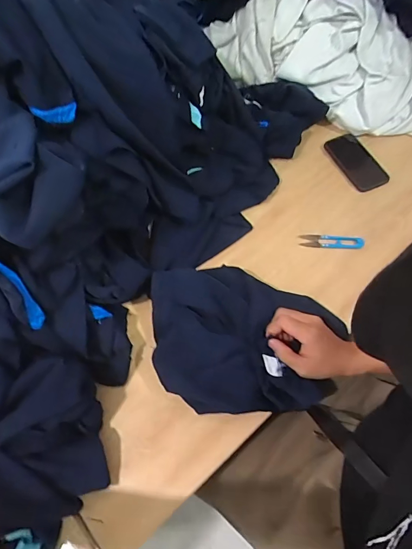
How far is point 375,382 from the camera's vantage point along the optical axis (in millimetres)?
599

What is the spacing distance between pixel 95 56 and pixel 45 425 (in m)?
0.52

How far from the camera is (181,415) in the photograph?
591mm

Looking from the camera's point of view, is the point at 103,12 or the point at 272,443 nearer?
the point at 103,12

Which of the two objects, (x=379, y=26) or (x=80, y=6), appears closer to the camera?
(x=80, y=6)

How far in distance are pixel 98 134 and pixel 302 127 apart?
1.613 feet

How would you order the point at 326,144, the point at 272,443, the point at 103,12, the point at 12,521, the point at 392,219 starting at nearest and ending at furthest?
the point at 12,521 < the point at 103,12 < the point at 272,443 < the point at 392,219 < the point at 326,144

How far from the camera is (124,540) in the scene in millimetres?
519

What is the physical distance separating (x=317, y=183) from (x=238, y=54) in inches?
14.32

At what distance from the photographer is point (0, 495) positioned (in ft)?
1.52

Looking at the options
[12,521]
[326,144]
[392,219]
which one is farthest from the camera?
[326,144]

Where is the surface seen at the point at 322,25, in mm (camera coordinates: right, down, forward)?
(254, -545, 804)

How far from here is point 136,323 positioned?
2.165ft

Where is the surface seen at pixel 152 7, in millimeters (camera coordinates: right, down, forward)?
(-97, -484, 666)

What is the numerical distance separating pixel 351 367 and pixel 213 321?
0.22 m

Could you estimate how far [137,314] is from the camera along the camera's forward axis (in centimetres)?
66.6

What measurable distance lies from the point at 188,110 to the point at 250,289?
0.35 metres

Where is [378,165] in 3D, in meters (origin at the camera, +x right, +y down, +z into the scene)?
(0.377, -0.239, 0.804)

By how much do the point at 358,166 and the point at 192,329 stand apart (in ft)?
1.73

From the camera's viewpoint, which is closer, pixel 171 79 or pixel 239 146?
pixel 171 79

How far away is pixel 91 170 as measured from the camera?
518 millimetres

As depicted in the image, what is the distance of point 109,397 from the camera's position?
1.971 feet

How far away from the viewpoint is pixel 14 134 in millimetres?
445
